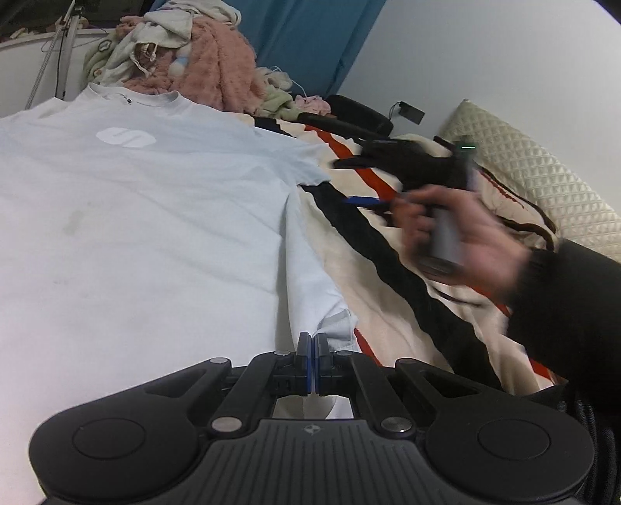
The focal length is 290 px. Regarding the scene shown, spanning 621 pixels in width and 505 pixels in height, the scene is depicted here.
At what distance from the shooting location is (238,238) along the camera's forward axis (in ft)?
0.897

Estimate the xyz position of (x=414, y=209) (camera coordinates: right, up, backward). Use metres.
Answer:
(0.100, 0.060, -0.267)

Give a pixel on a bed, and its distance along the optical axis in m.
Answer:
(388, 272), 0.388 m

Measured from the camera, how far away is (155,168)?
0.287 meters

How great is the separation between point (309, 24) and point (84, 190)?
6.030ft

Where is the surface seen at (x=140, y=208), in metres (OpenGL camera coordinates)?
(-0.159, 0.059, -0.232)

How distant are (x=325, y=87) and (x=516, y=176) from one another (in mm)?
1435

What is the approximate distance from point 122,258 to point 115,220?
0.159ft

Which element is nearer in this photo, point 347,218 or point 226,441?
point 226,441

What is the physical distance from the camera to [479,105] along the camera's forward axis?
1.157m

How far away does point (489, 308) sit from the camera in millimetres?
403

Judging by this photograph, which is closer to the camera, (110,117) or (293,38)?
(110,117)

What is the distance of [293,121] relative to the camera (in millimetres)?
1225

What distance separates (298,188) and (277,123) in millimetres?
341

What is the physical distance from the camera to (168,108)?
0.461m

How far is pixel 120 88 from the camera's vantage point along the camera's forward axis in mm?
405

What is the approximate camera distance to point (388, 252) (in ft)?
1.399

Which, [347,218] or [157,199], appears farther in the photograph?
[347,218]
